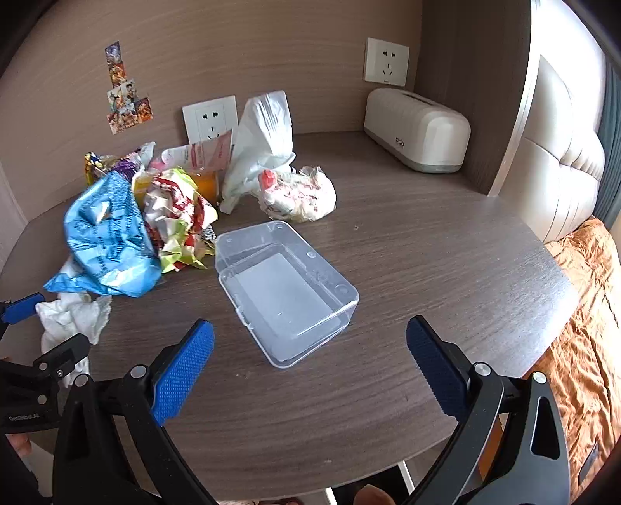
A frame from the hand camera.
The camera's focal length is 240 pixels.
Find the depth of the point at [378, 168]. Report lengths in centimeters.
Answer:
29cm
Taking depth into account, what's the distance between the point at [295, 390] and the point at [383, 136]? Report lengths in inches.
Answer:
14in
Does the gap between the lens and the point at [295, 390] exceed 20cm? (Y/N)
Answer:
N
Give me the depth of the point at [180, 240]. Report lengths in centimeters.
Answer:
15cm
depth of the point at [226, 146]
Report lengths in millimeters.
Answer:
231mm
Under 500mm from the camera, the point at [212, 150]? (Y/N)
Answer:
Y
